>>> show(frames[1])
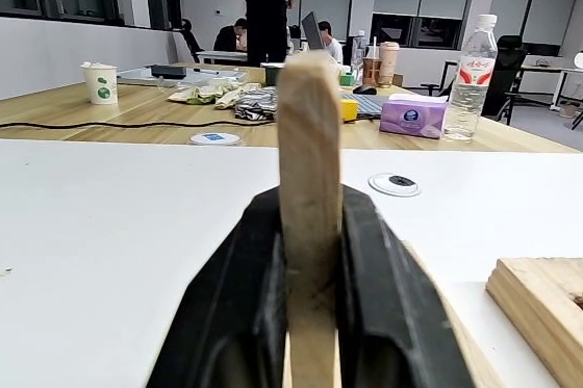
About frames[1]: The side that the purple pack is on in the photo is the right.
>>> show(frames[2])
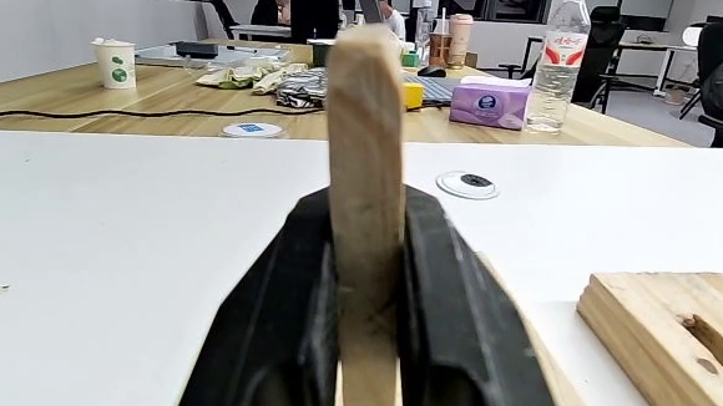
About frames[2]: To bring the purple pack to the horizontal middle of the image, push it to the left.
